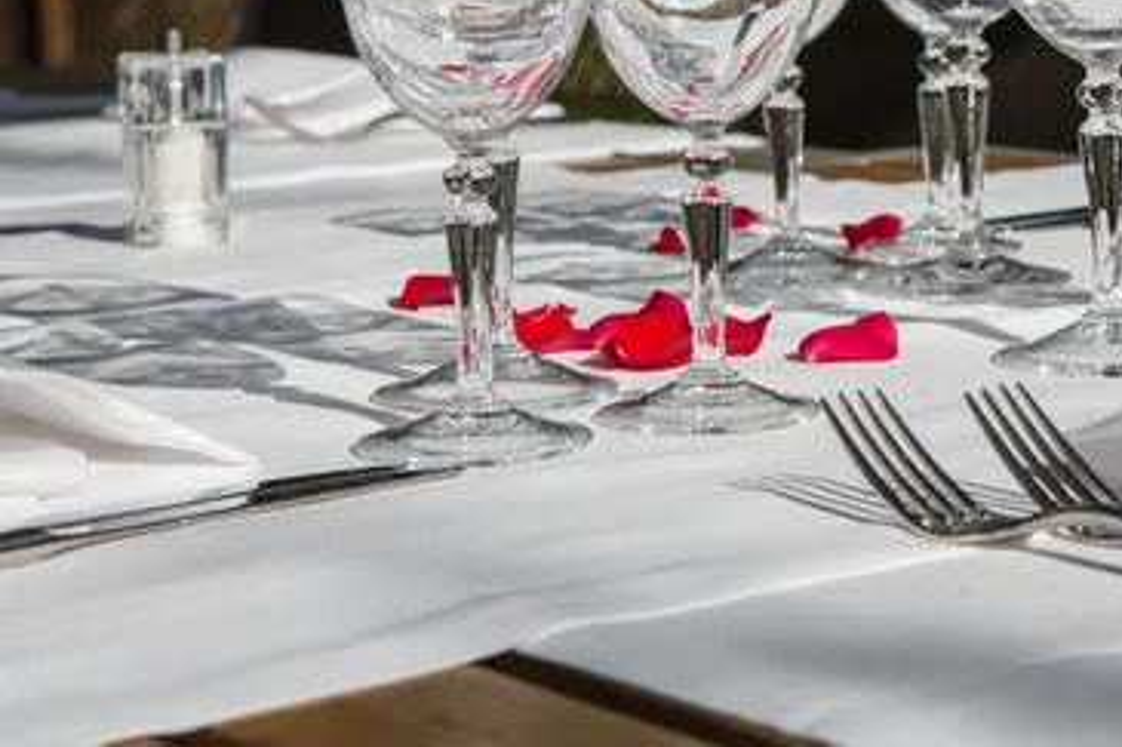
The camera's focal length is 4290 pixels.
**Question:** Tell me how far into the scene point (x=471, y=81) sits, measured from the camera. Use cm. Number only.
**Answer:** 119.6

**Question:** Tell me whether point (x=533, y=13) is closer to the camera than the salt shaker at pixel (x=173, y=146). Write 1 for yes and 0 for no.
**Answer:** 1

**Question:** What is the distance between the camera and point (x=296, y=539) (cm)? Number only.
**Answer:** 110.7

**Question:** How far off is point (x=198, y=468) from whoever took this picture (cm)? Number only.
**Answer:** 113.8

